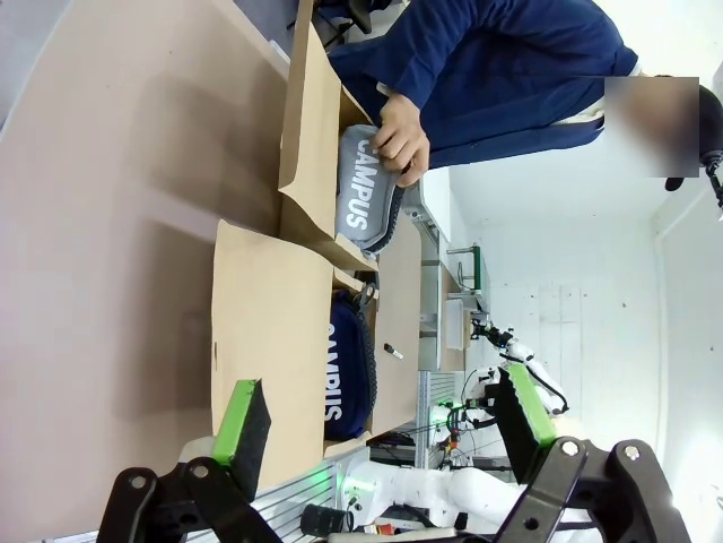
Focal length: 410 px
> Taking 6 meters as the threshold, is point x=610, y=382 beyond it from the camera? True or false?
false
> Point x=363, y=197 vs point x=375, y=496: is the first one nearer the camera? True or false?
true
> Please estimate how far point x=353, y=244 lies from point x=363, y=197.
0.075 meters
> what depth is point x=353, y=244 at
0.571 meters
